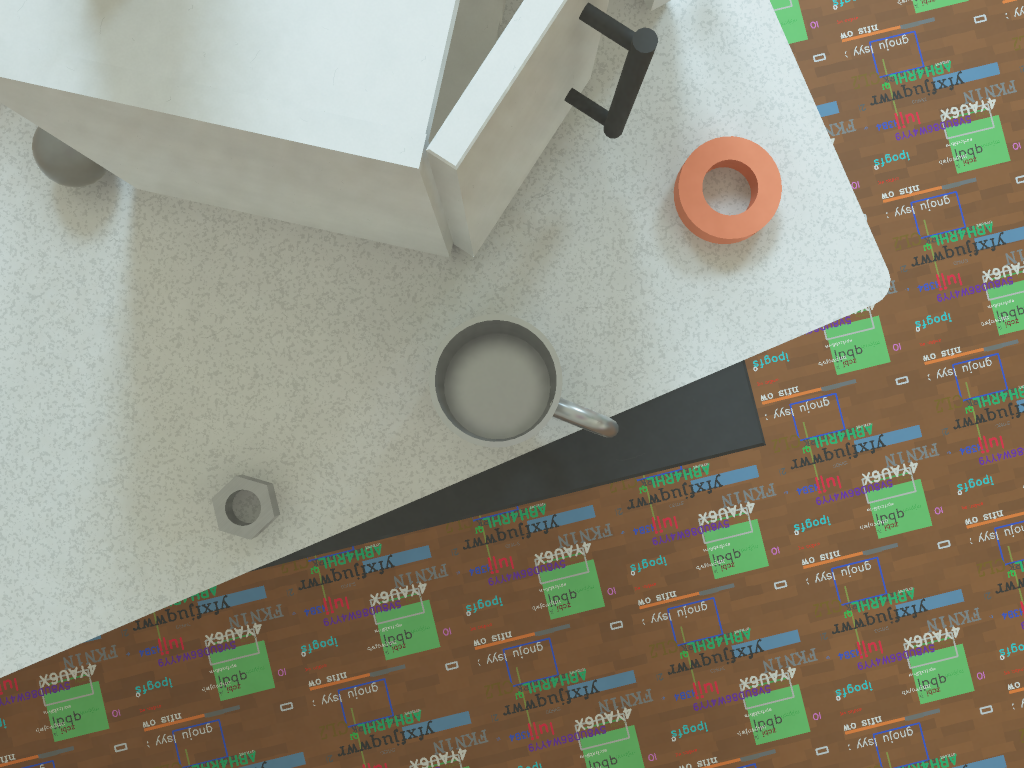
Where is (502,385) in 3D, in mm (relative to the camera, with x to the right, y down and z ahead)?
(-6, 1, 650)

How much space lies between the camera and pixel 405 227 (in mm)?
579

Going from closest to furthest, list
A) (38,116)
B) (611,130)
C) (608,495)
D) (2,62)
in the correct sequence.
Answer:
(2,62) < (38,116) < (611,130) < (608,495)

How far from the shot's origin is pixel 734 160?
64.1cm

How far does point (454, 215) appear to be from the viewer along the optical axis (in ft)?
1.78

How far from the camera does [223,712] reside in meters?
1.33

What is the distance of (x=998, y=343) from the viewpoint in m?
1.35

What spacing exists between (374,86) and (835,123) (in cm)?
105.3

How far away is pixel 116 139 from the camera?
1.663 ft

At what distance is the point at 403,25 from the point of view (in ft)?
1.41

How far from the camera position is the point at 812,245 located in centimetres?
65.7

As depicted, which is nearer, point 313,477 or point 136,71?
point 136,71

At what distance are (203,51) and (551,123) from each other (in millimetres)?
233

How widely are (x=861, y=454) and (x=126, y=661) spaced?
35.93 inches

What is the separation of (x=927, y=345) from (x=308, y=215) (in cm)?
96.1

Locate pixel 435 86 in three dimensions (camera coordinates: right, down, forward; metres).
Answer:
(-0.029, -0.114, 0.428)

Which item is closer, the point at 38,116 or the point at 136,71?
the point at 136,71
